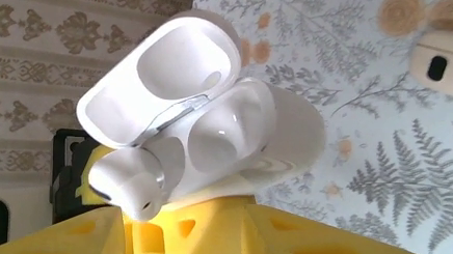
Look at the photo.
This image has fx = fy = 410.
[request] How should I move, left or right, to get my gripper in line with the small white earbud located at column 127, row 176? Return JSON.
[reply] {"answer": "left"}
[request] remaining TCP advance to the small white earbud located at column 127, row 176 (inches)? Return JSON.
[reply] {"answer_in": 0.6}
